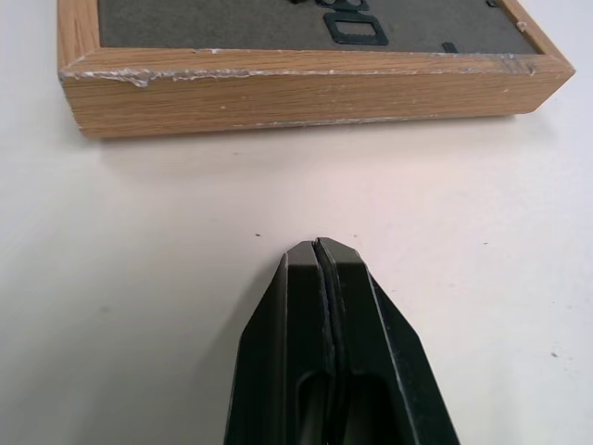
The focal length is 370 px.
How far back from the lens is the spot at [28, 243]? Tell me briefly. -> Close to 9.1 centimeters.
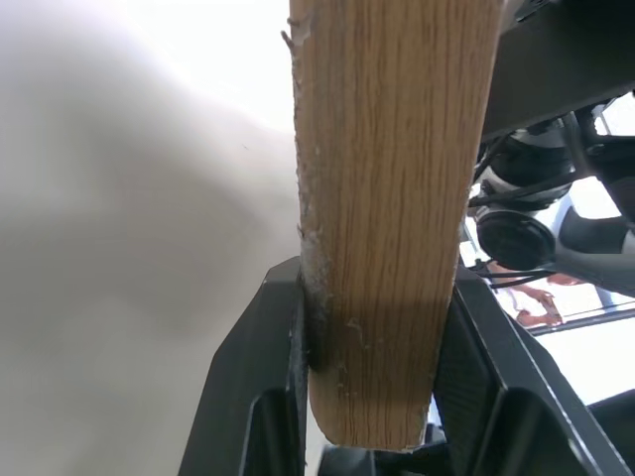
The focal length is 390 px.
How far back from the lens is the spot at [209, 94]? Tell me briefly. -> Close to 19.0 centimeters.
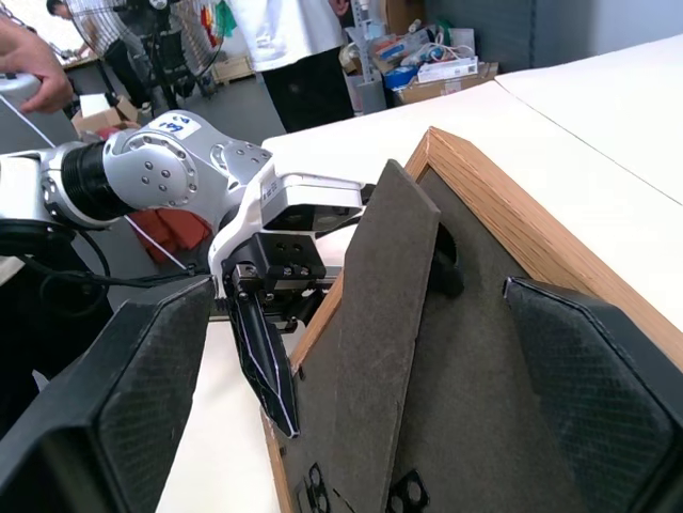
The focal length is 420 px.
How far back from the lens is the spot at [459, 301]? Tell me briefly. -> Close to 12.0 centimeters.
